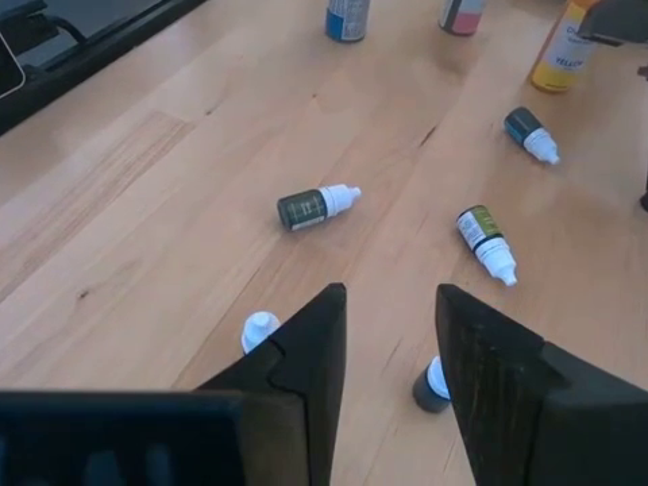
(1) depth from camera for the point at column 347, row 367
Solution: 205 millimetres or so.
(2) Report the depth value at the point at column 582, row 64.
Solution: Approximately 322 millimetres.
(3) Roughly how far is the point at column 419, row 69 from the point at column 469, row 303 in the actual scene?
Solution: I get 300 millimetres.
(4) Is the point at column 34, row 293 less than 300 millimetres out from the lens? (yes/no)
Solution: yes
(5) Depth to the point at column 469, row 303, please.
Solution: The camera is 93 millimetres from the point at column 469, row 303.
